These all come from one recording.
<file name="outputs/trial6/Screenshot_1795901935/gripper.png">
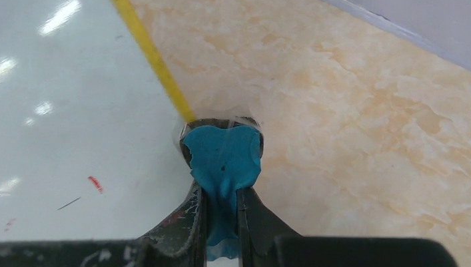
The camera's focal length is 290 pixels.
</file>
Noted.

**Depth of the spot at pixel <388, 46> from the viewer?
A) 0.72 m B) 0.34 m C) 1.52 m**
B) 0.34 m

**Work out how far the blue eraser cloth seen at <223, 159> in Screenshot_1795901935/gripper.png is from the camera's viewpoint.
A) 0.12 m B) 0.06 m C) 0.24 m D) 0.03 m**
A) 0.12 m

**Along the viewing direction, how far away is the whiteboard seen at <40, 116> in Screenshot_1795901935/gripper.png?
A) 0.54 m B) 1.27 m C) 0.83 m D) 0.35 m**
D) 0.35 m

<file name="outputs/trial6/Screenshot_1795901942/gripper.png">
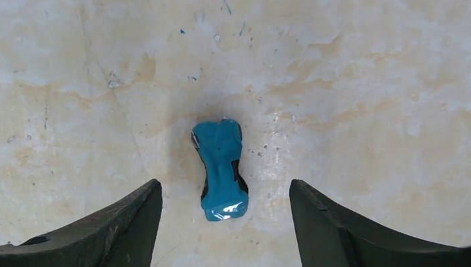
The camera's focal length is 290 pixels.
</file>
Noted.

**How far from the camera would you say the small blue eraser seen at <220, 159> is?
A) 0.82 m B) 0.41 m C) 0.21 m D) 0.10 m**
C) 0.21 m

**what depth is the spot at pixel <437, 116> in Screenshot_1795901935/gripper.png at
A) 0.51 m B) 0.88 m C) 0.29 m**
C) 0.29 m

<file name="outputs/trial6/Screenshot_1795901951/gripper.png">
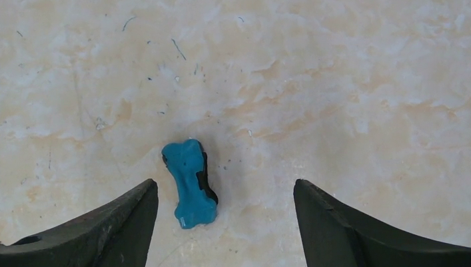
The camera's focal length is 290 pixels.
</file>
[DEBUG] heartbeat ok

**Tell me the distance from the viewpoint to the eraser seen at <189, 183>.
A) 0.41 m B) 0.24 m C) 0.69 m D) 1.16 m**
B) 0.24 m

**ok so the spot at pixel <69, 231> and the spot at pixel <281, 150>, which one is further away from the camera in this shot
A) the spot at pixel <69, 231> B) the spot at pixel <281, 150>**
B) the spot at pixel <281, 150>

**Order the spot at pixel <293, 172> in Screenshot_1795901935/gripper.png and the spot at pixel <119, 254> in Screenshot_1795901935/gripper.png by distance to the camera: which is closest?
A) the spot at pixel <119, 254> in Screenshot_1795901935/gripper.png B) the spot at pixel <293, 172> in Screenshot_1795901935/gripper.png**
A) the spot at pixel <119, 254> in Screenshot_1795901935/gripper.png

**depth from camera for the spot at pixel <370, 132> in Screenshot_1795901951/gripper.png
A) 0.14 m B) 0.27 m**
B) 0.27 m

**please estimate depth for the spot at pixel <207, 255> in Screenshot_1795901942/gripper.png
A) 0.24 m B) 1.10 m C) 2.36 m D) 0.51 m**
A) 0.24 m

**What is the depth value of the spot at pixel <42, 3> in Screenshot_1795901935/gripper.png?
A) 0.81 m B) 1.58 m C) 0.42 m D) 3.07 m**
C) 0.42 m

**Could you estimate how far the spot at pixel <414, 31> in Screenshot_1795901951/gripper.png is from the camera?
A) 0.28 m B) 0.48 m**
A) 0.28 m

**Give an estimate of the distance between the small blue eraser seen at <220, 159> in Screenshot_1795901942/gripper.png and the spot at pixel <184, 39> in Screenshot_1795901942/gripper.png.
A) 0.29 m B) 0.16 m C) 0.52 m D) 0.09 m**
D) 0.09 m

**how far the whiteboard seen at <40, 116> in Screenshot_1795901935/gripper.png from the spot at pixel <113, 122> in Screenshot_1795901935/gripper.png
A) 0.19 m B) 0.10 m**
B) 0.10 m

